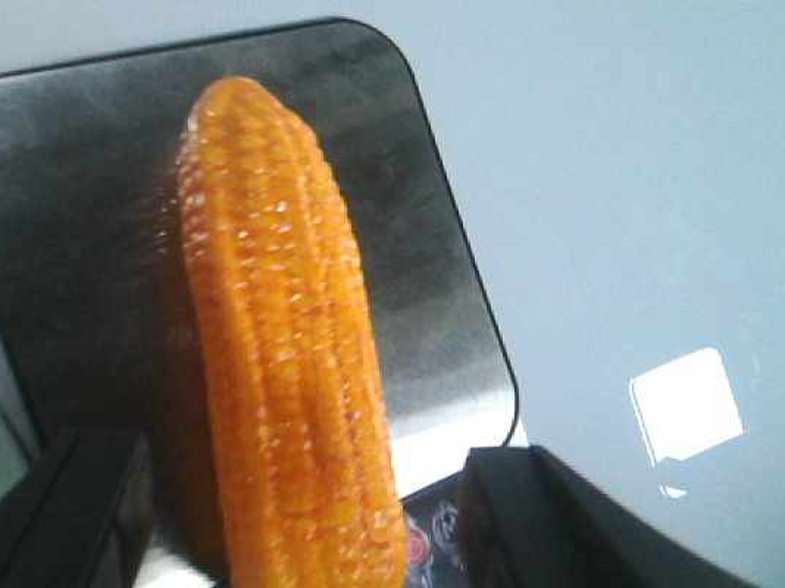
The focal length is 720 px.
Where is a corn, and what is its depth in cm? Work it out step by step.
Location: (310, 506)
Opposite edges: (206, 371), (374, 347)
Size in pixels = √((374 - 206)² + (371 - 347)²) = 170 px
Physical size ≈ 4.0 cm
Distance from the camera = focal length · physical size / size in pixels = 720 · 4.0 / 170 = 16.9 cm
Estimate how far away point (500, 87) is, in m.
0.288
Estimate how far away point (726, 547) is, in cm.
30.3
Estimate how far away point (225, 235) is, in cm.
16.2
